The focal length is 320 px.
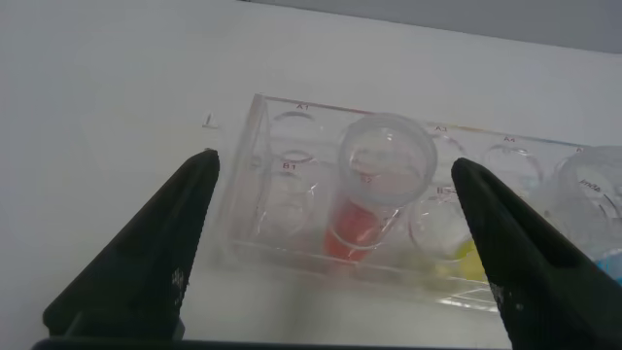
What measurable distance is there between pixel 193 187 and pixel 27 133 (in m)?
0.230

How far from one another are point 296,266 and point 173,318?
0.119 metres

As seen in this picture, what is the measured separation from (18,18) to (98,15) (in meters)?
0.071

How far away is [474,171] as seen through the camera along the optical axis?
106 millimetres

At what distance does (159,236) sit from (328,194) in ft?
0.472

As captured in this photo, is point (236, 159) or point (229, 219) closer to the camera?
point (229, 219)

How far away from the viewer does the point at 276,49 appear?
28.8cm

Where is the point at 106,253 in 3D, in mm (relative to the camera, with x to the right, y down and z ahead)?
(-49, 18, 75)

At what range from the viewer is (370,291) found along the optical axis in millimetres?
191

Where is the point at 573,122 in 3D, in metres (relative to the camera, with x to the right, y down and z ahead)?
(0.218, -0.046, 0.257)

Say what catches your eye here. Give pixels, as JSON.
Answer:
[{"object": "clear rack", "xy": [255, 194]}, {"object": "red test tube", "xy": [374, 185]}]

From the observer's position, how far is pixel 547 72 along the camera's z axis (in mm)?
284

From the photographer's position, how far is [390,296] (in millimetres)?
190

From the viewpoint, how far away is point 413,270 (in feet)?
0.639

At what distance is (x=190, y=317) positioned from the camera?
182mm

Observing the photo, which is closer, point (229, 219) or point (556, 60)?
point (229, 219)

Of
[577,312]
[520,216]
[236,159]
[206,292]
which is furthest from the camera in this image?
[236,159]

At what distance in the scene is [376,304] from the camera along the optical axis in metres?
0.187
